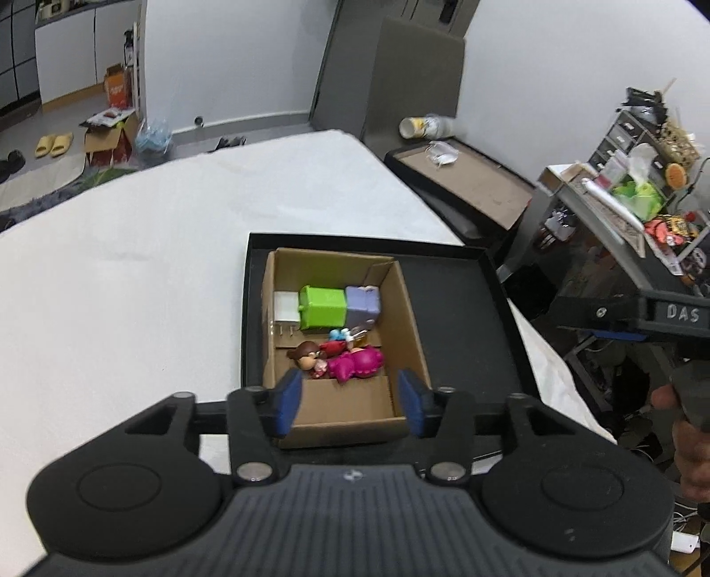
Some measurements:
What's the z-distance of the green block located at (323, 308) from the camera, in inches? about 15.4 in
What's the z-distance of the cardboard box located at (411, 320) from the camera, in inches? about 14.0 in
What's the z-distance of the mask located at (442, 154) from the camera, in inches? about 34.5 in
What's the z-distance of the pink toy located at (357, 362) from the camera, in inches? about 15.0 in
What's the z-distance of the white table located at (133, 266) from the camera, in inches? about 16.6 in
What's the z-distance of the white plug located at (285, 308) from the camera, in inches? about 16.0 in
